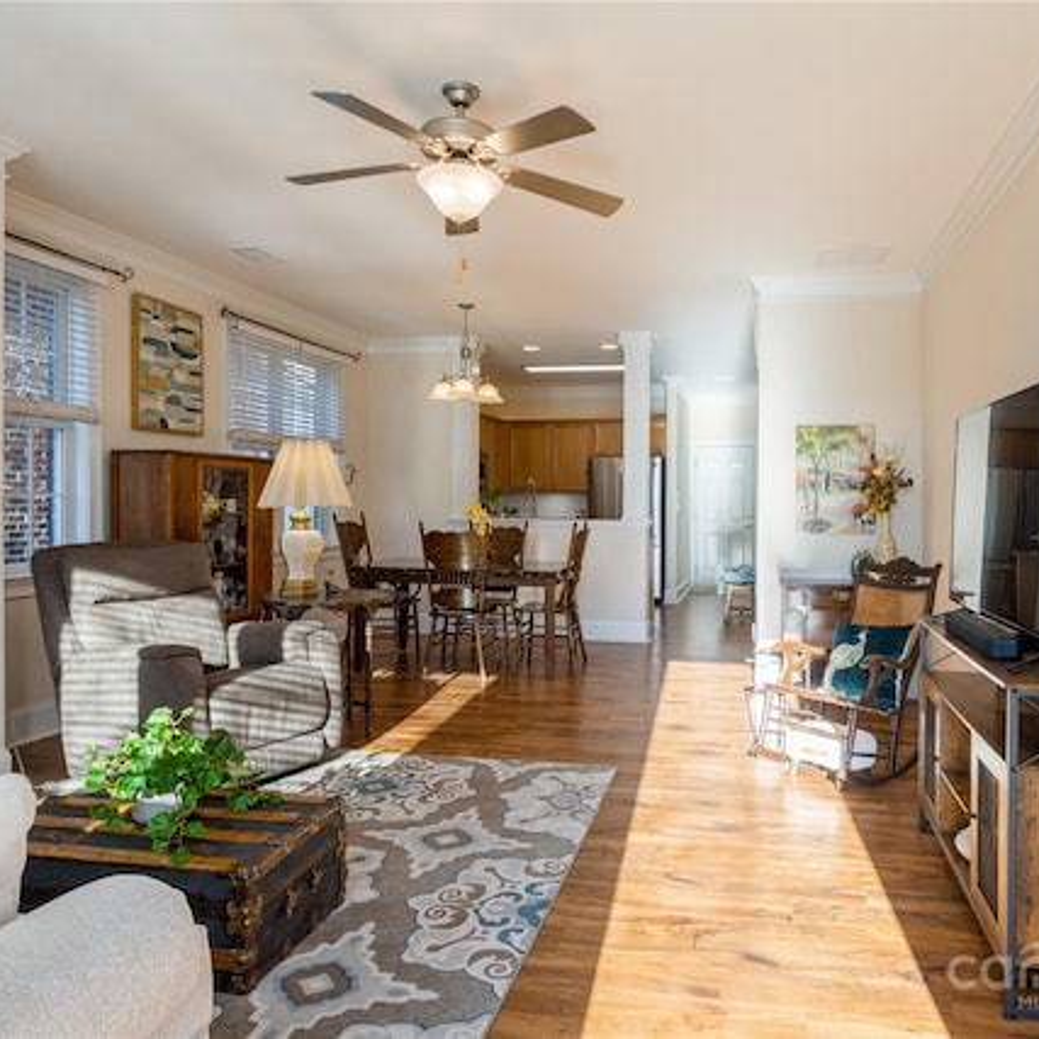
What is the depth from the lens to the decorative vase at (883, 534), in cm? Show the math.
Edge pixels: (879, 515), (887, 562)
True size across the view ≈ 29.9 cm
Apparent size = √((887 - 879)² + (562 - 515)²) = 48 px
Focal length ≈ 820 px
Distance from the camera = focal length × true size / apparent size = 820 × 29.9 / 48 = 510.8 cm
